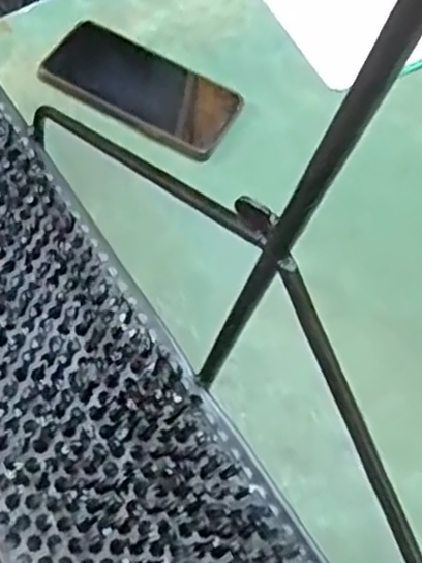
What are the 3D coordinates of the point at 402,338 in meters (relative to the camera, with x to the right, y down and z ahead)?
(0.138, 0.041, 0.542)

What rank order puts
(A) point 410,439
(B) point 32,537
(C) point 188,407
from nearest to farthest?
(B) point 32,537
(C) point 188,407
(A) point 410,439

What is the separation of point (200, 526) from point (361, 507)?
0.410 ft

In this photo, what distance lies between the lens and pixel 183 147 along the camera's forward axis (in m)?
0.59

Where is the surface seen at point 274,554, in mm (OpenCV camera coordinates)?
(32, 141, 386)

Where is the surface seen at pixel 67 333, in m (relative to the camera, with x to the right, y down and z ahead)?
(-0.084, 0.031, 0.419)

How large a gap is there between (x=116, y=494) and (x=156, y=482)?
22mm

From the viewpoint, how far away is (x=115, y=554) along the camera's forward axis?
375mm

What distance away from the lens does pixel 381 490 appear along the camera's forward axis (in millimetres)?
337

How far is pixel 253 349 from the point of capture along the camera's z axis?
0.48m

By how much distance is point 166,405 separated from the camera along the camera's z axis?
41.1 centimetres

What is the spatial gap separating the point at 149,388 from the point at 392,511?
0.14 m

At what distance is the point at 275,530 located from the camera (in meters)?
0.39

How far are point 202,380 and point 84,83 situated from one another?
28.9 cm

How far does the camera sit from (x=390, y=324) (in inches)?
21.42

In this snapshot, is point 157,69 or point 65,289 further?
point 157,69

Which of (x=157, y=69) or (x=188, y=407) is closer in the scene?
(x=188, y=407)

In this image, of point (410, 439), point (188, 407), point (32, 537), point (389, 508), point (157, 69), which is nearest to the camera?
point (389, 508)

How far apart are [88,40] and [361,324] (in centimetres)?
32.9

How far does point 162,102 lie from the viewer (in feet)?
1.97

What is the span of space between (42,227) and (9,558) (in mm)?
191

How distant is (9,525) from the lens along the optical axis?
0.37m

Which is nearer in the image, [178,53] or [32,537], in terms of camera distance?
[32,537]
